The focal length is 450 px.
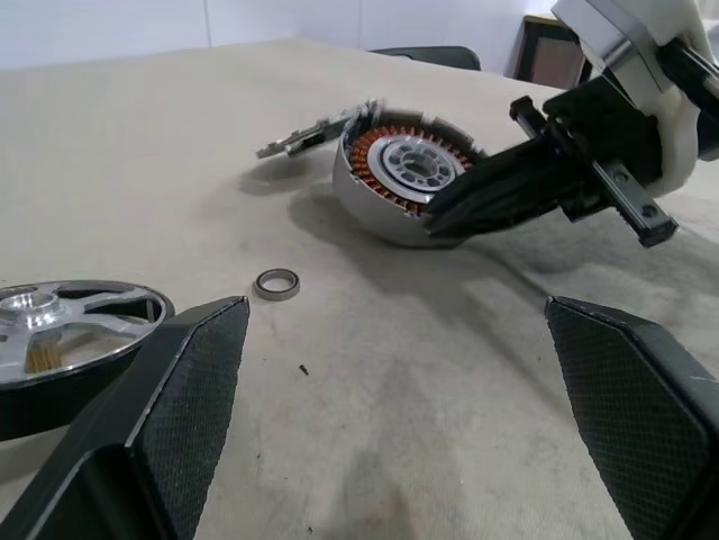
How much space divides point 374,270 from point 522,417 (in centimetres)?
9.7

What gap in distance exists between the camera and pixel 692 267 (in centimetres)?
23.6

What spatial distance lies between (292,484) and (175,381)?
0.260 ft

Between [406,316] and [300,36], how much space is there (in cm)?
82.7

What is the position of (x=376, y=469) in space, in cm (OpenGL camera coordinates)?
(0.6, -6.1, -13.6)

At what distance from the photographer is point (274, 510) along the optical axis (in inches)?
4.88

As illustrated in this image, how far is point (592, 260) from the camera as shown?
0.778 ft

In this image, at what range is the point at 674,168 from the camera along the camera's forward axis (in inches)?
7.39

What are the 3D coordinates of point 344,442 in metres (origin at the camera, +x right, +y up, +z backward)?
(-0.005, -0.055, -0.143)

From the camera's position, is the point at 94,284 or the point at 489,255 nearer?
the point at 94,284

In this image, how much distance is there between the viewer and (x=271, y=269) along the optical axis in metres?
0.213

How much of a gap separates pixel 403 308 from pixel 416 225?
0.157ft

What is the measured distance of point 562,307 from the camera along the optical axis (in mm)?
98

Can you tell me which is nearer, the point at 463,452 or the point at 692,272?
the point at 463,452

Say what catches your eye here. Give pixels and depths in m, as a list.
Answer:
- motor housing (407, 170): 0.245 m

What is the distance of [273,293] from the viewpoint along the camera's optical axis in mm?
197

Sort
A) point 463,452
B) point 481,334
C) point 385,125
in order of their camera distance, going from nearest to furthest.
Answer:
point 463,452, point 481,334, point 385,125

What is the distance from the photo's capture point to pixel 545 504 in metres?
0.130
